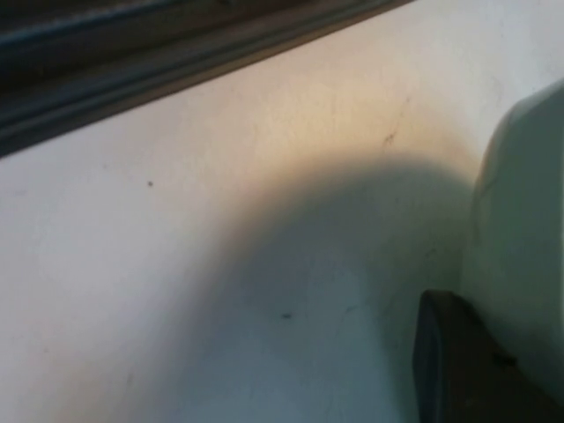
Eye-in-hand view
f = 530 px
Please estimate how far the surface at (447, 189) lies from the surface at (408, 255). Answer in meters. 0.03
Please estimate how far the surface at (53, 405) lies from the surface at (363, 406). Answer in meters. 0.07
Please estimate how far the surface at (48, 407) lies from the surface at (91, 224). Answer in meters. 0.03
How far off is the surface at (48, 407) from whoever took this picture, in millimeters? 84
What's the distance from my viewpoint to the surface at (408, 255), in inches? 6
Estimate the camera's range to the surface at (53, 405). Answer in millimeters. 84
